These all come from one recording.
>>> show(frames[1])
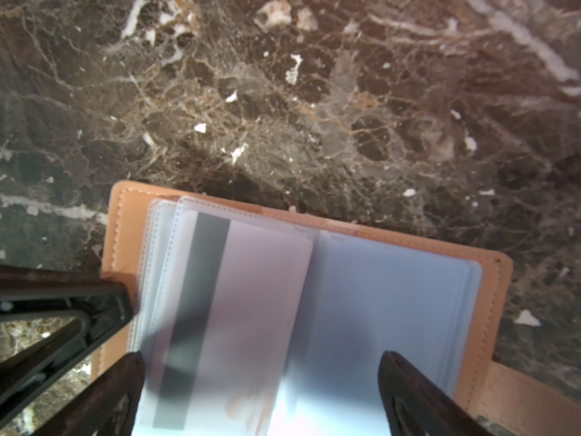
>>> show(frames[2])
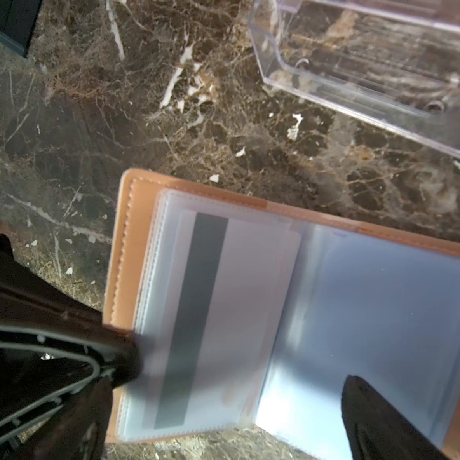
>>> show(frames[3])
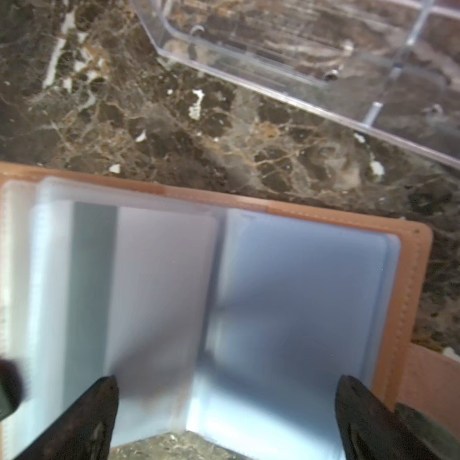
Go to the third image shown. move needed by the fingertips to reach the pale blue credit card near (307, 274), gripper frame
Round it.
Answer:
Approximately 3 cm right, 3 cm up and 2 cm forward.
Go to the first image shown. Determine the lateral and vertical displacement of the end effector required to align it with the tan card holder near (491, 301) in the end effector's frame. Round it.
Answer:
The move is 10 cm right and 2 cm up.
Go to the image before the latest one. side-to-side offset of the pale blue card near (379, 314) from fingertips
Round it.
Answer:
6 cm right to line up with the pale blue card near (379, 314).
